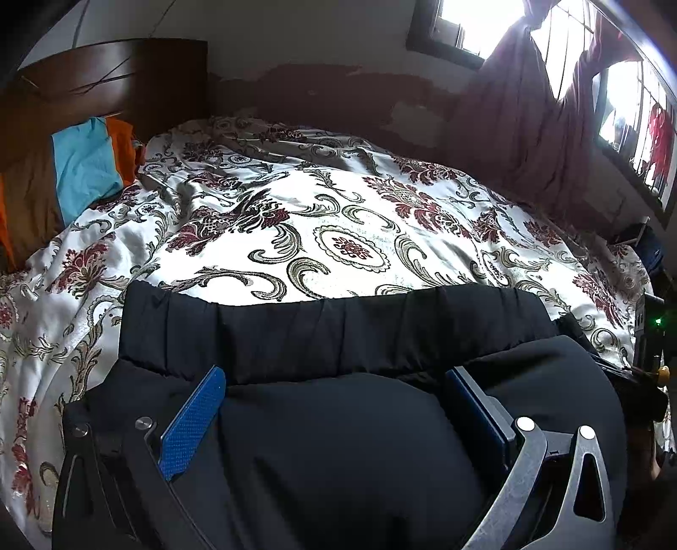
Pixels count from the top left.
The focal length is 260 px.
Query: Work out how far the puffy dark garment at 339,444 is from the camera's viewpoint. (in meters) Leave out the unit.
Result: 0.089
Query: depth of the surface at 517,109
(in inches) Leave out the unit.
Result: 23.0
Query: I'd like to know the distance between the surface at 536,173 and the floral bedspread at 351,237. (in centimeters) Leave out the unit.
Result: 96.7
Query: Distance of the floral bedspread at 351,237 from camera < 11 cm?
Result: No.
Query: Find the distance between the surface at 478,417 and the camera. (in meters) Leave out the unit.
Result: 0.077
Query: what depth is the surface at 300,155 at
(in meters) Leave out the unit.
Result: 0.645
